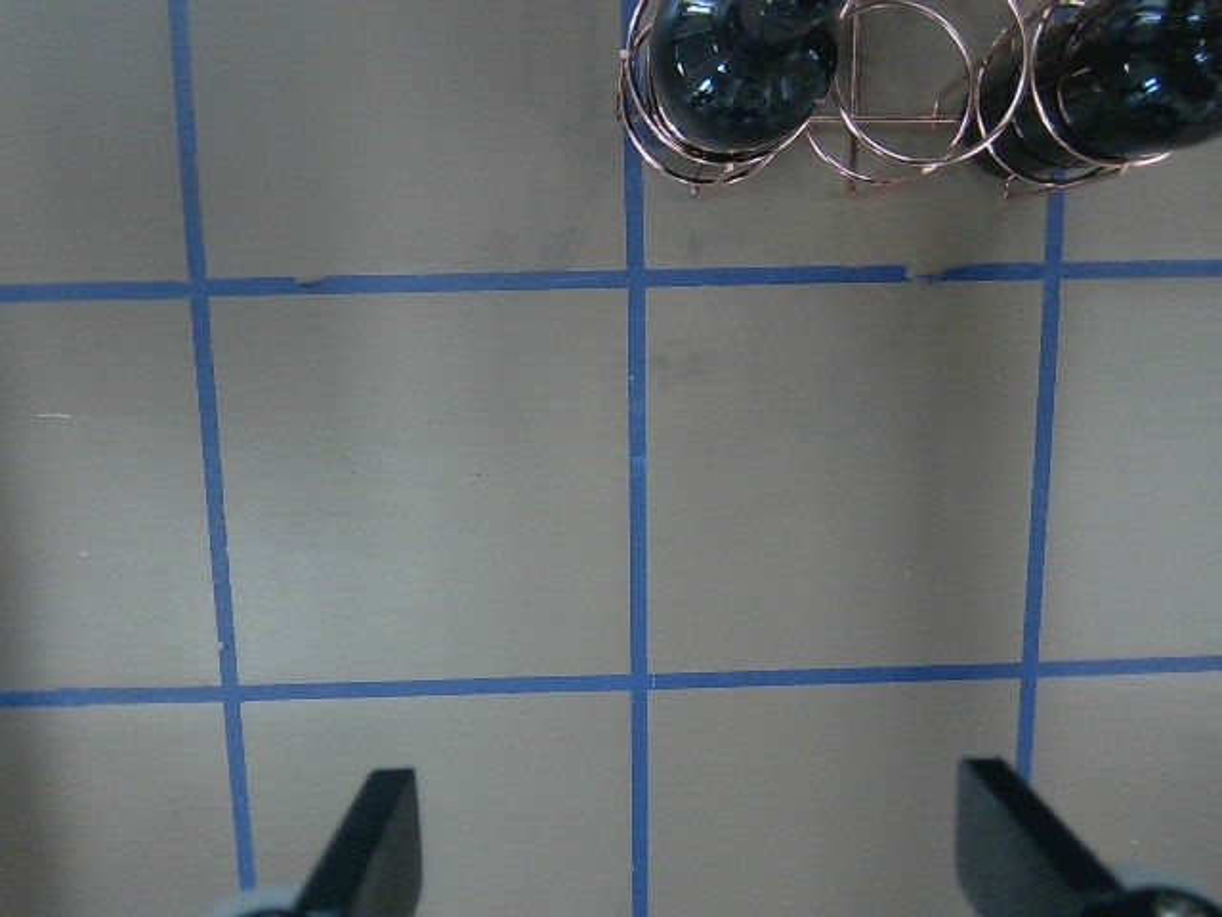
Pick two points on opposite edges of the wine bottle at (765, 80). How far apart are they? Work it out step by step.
Real size ≈ 6.5 cm
Opposite edges: (653, 80), (829, 80)
Size in the image = 829 - 653 = 176 px
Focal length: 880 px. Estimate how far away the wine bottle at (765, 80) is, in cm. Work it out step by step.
Depth = focal length * real size / size in the image = 880 * 6.5 / 176 = 32.5 cm
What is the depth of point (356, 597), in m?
0.52
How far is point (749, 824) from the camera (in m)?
0.55
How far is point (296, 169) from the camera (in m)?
0.48
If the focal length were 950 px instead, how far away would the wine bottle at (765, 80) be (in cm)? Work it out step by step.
Depth = focal length * real size / size in the image = 950 * 6.5 / 176 = 35.1 cm
